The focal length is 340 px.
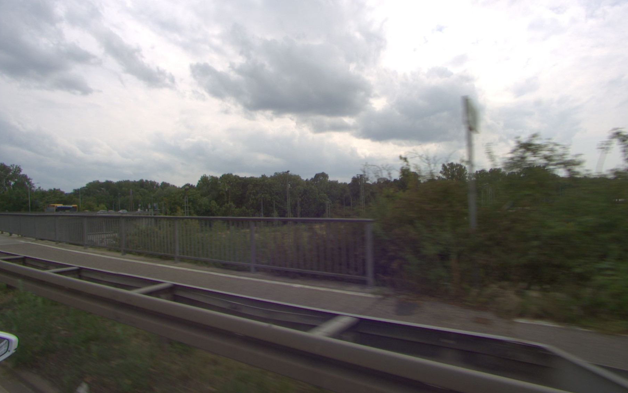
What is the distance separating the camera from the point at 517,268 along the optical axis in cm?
408

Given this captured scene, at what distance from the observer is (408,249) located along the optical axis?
4.99m

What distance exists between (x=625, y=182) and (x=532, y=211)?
153cm

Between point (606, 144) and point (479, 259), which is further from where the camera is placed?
point (606, 144)

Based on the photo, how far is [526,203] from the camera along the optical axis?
4794 mm

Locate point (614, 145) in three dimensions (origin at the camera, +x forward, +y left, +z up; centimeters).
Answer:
(520, -463, 76)

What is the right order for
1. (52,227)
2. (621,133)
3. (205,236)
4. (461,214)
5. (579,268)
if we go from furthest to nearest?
(52,227)
(205,236)
(621,133)
(461,214)
(579,268)

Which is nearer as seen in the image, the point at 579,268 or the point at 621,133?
the point at 579,268

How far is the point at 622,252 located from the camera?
4.23 m

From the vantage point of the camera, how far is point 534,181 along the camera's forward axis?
4.91 metres

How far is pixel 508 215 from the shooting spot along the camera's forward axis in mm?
4662

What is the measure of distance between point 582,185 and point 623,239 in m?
1.91

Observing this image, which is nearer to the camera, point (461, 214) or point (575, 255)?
point (575, 255)

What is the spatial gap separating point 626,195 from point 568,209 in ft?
2.55

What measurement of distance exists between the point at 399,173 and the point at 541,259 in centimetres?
640

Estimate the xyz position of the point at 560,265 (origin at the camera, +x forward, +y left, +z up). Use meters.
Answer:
(4.01, -2.94, -0.79)

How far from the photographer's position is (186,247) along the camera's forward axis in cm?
830

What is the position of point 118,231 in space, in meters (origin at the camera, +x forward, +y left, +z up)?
(9.21, 5.20, -0.90)

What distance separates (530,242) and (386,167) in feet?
18.3

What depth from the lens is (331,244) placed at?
21.4ft

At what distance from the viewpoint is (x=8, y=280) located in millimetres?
4687

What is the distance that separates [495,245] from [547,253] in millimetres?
627

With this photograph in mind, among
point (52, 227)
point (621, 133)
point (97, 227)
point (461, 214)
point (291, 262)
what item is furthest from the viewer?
point (52, 227)
